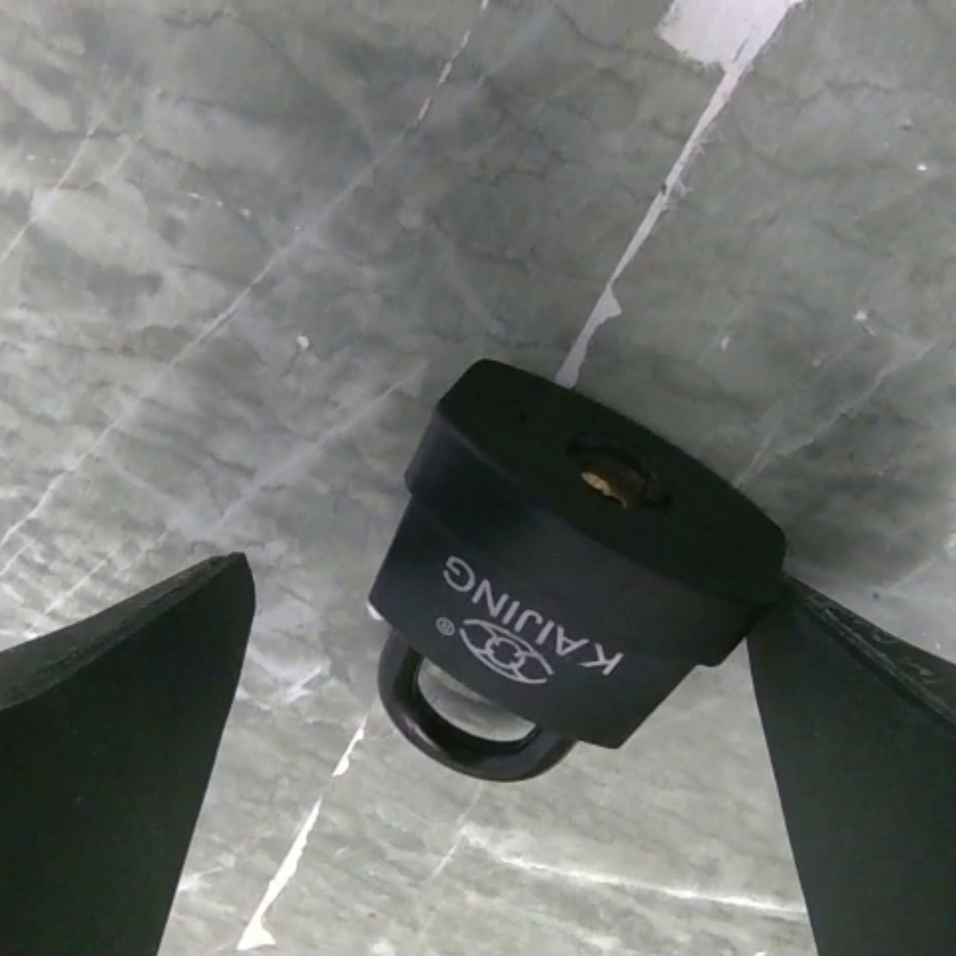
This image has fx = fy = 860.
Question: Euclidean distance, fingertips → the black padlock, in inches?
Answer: 1.3 in.

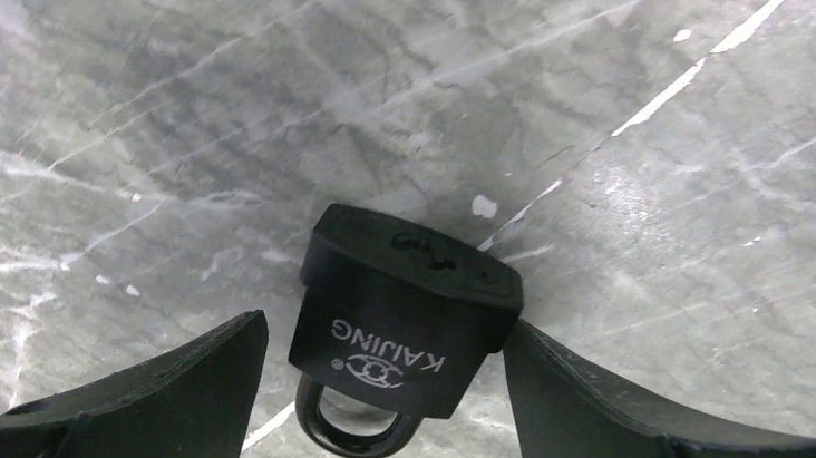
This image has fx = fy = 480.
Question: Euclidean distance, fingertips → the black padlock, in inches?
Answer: 1.3 in.

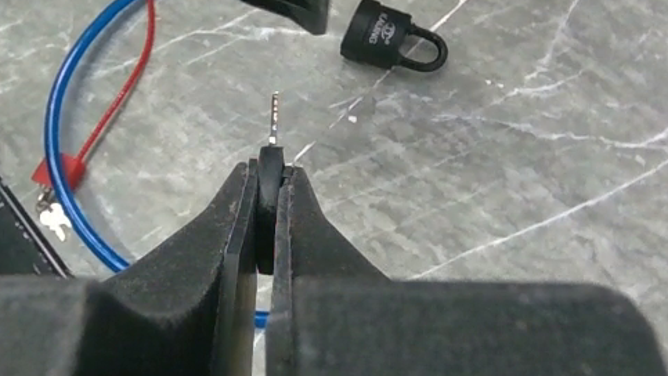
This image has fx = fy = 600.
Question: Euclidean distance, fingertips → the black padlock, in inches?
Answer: 15.3 in.

